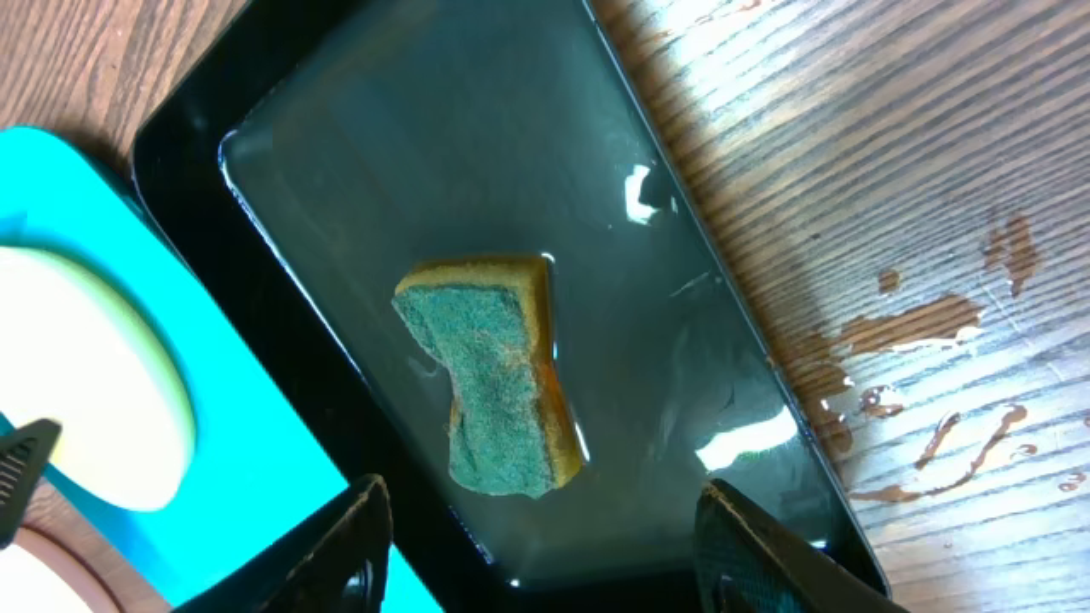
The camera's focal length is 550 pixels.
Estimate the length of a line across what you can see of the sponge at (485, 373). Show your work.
Physical size ~ 9.6 cm
Edges: (466, 260), (507, 493)
Size in pixels = sqrt((507 - 466)**2 + (493 - 260)**2) = 237 px
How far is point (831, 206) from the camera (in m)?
0.169
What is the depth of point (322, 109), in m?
0.213
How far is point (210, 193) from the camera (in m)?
0.232
